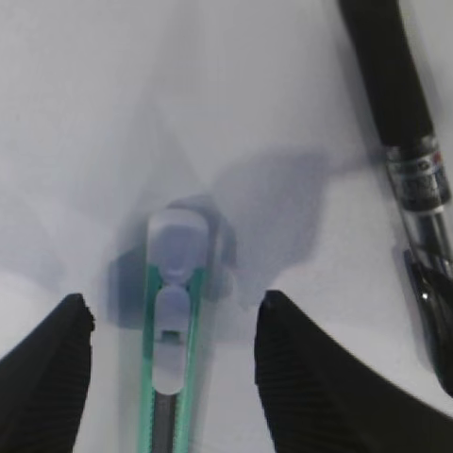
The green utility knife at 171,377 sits 2 cm from the gripper's fingertips.
